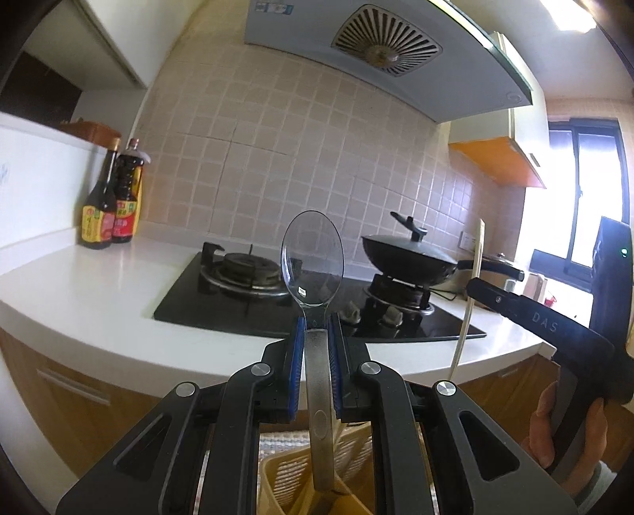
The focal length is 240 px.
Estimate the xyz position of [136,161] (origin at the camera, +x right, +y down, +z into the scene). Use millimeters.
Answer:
(-503, -282, 496)

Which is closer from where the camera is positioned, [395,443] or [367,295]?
[395,443]

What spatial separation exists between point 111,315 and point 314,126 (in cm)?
80.3

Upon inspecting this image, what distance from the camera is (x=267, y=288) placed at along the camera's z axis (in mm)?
484

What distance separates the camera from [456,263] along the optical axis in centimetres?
52.3

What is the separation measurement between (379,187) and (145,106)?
929mm

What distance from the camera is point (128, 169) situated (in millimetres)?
481

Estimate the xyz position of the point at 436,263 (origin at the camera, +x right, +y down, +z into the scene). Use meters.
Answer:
(0.285, 0.001, 0.537)

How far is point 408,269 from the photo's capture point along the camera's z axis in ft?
1.897

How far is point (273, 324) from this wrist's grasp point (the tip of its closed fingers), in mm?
245

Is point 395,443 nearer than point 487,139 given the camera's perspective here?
Yes

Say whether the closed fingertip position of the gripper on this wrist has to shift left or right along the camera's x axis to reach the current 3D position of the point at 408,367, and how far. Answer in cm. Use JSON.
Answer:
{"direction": "right", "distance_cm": 13.6}

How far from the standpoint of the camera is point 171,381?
0.198 meters

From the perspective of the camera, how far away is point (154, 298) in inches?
12.48

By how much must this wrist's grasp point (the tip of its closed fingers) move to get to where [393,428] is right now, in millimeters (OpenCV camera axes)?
(20, 7, -81)

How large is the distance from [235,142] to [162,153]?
0.254 metres

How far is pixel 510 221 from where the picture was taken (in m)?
1.069

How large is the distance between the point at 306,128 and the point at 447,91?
0.567 metres

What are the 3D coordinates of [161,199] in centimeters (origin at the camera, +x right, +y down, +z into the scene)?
(-50.9, -20.9, 66.0)

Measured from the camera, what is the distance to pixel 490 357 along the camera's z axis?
15.70 inches

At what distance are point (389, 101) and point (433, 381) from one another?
0.988m

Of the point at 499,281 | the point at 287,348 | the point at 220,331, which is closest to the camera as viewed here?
the point at 287,348

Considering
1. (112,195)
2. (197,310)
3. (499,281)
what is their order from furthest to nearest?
(499,281) → (112,195) → (197,310)

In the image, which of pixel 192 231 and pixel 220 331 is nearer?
pixel 220 331

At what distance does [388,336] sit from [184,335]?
328mm

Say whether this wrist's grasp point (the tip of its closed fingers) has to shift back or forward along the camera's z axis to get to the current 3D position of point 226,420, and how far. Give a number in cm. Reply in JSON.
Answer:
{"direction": "back", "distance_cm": 7.9}

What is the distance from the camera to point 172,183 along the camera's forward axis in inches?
26.03
